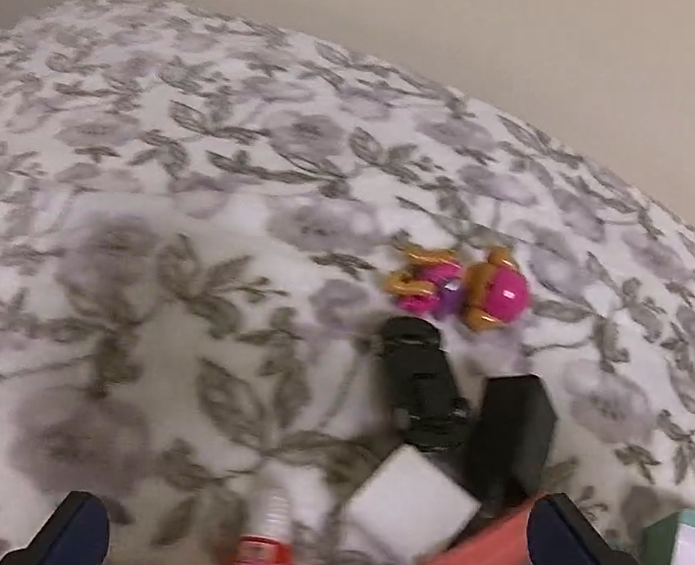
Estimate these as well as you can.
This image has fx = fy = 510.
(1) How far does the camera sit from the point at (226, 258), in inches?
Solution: ~11.5 inches.
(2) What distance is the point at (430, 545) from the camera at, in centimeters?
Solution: ~17.8 centimeters.
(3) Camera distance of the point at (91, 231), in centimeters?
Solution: ~28.8 centimeters.
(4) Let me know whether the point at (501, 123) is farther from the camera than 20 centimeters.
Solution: Yes.
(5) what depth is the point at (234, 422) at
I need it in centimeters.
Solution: ~22.5 centimeters.
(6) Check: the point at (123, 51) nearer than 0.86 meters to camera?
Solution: Yes.
